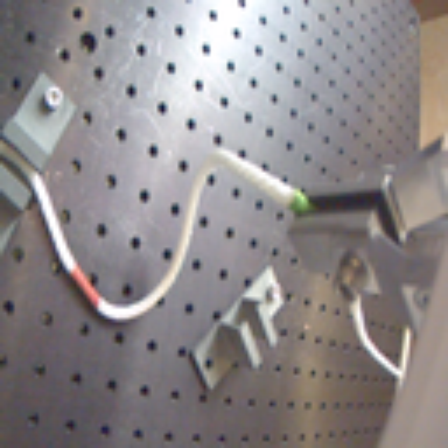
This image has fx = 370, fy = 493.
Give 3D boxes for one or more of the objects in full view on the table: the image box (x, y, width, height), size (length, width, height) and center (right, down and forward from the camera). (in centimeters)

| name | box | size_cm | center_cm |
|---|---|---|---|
| gray metal bracket | [192, 266, 92, 122] | [9.0, 3.3, 2.9] | [2.0, 6.1, 27.8] |

